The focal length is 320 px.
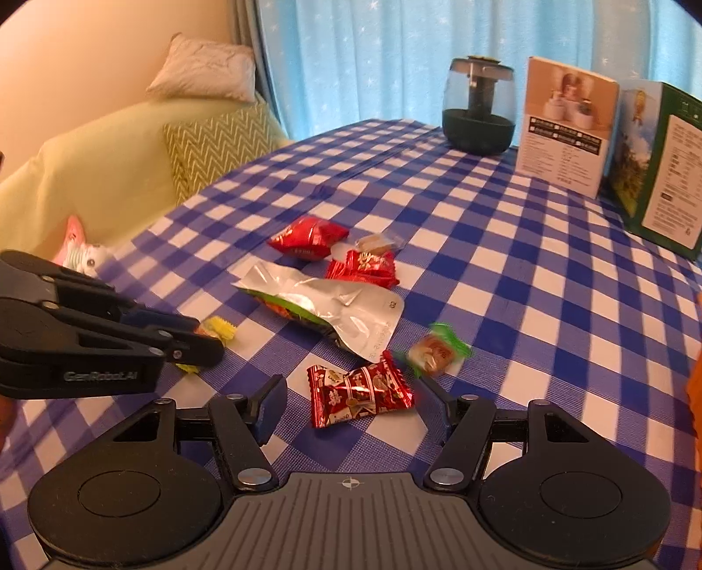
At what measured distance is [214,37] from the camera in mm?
1067

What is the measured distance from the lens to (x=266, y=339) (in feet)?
0.68

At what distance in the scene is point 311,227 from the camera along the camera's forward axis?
0.806 feet

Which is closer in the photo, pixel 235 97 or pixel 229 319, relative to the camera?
pixel 229 319

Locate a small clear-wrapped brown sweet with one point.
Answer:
(377, 241)

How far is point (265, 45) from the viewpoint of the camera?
1.02 meters

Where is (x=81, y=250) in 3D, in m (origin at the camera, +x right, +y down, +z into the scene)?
(-0.883, -0.176, 0.808)

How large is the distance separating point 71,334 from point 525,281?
28.3cm

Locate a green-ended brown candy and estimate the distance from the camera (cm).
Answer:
(434, 353), 18.0 cm

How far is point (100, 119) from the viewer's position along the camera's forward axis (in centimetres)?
80.1

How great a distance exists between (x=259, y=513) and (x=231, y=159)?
46.72 inches

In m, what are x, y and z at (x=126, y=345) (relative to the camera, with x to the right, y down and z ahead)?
(-0.090, 0.017, 0.111)

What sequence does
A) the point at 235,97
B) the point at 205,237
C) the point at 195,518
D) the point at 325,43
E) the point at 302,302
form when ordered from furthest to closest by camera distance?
the point at 235,97 > the point at 325,43 > the point at 205,237 > the point at 302,302 > the point at 195,518

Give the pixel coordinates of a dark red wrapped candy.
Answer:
(357,395)

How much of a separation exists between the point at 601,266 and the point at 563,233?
5.7 cm

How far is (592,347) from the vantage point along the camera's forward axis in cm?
18.3

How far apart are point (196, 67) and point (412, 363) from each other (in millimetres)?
1362

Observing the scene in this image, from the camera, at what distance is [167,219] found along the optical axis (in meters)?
0.34

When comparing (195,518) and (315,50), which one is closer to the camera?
(195,518)

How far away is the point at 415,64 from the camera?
0.72m
